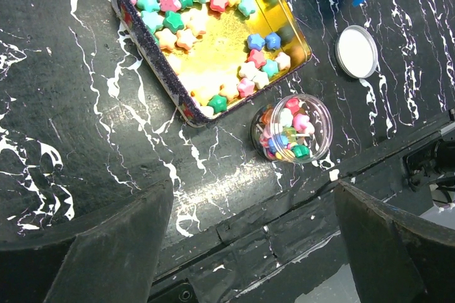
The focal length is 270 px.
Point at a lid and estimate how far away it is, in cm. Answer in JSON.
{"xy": [355, 43], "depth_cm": 44.5}
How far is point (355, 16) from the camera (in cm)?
45.3
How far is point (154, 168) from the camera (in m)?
0.303
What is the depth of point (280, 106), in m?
0.321
